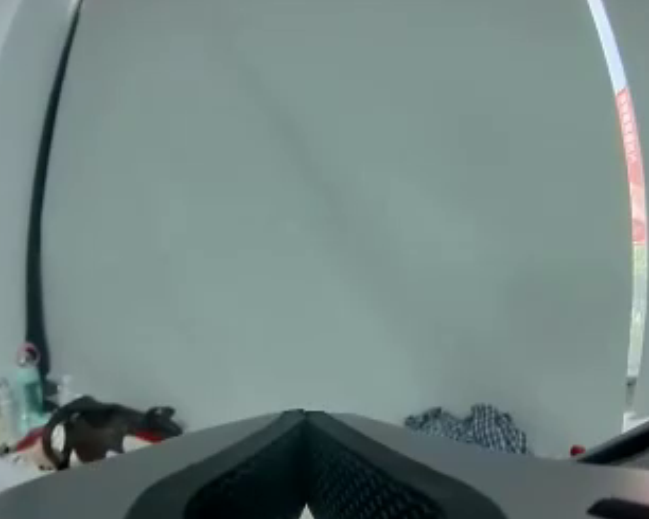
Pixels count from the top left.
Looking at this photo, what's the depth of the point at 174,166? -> 76.7 cm
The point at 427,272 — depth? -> 64.7 cm
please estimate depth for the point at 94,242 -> 81.4 cm
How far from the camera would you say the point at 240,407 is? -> 71.6 cm
